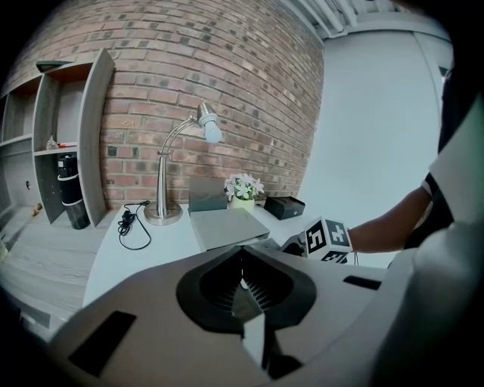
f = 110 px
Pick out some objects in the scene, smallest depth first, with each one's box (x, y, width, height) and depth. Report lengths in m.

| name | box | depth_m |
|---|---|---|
| gray box | [191, 209, 79, 42] | 0.346 |
| silver desk lamp | [144, 103, 78, 122] | 0.379 |
| gray box | [188, 177, 40, 37] | 0.486 |
| white flower pot | [230, 197, 25, 16] | 0.567 |
| black box | [264, 197, 42, 23] | 0.577 |

